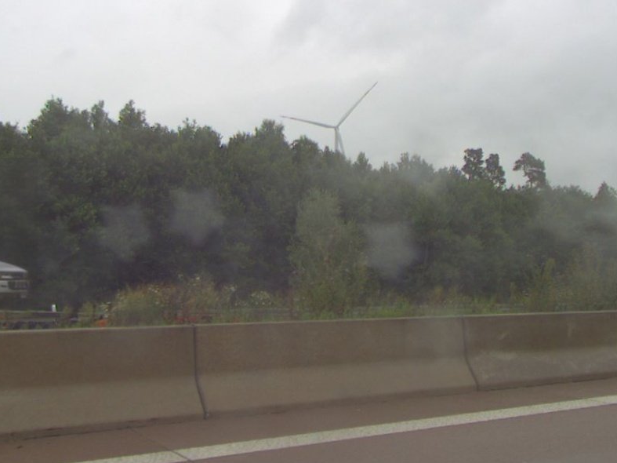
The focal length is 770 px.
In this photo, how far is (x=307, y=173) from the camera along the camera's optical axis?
2666 inches

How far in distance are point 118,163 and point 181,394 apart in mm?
51665

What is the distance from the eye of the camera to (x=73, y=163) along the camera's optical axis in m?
54.3

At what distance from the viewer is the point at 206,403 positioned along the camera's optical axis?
6.92m

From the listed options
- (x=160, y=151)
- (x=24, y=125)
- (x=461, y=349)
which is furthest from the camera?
(x=160, y=151)

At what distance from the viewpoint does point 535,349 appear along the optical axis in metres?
9.91

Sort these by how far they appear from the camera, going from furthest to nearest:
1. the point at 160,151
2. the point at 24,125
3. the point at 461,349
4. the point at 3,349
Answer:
1. the point at 160,151
2. the point at 24,125
3. the point at 461,349
4. the point at 3,349

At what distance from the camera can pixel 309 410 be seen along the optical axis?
289 inches

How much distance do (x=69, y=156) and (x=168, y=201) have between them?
26.3ft

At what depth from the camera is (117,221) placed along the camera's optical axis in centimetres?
5540

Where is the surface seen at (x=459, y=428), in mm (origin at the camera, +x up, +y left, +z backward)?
(-1645, -1291, -6845)

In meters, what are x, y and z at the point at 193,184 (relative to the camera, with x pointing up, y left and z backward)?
(3.49, 9.05, -59.58)

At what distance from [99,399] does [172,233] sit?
51987mm

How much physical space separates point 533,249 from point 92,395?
23.9 ft

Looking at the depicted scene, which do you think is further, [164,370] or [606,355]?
[606,355]

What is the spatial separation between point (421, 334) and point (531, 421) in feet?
6.19

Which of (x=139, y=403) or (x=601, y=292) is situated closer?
(x=139, y=403)

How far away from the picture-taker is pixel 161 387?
6722 millimetres

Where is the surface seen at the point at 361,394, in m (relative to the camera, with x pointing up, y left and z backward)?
(-1.59, -0.52, -7.91)

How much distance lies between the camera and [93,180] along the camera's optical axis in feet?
182

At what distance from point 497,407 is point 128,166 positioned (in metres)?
51.7

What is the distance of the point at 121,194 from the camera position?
5571cm

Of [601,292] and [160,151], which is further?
[160,151]
